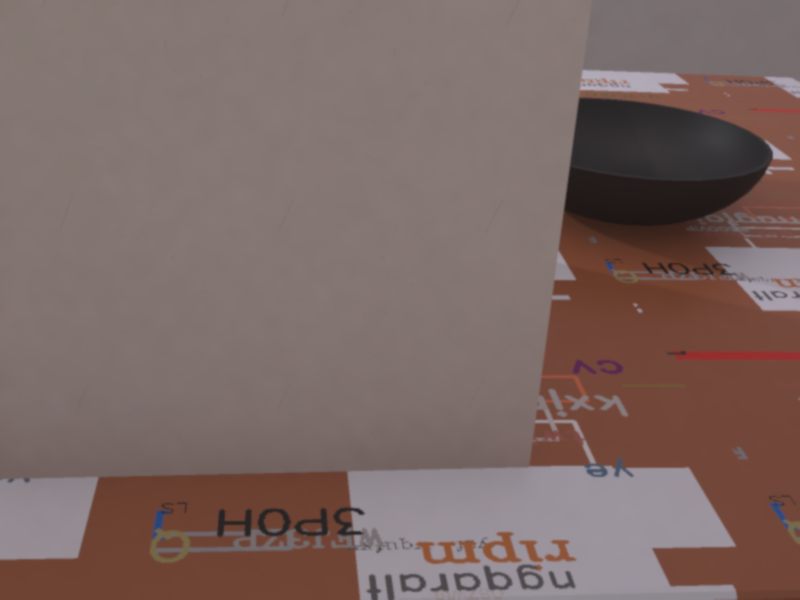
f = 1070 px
How much larger is the depth of the bowl at (658, 154) than that of pixel (748, 351) in cm?
23.9 centimeters.
Say the depth of pixel (328, 457). Answer in cm.
42.5 centimeters.
Which has more distance from the camera: pixel (199, 413) or pixel (782, 325)?
Pixel (782, 325).
For pixel (319, 421) and pixel (4, 170), whose distance to the camera is larger?
Pixel (319, 421).
In this picture, how far from the camera is pixel (130, 18) in cm?
34.3 centimeters.
how far is pixel (130, 18) from the bowl at (658, 154) in real life
Answer in cm.
52.3 centimeters.
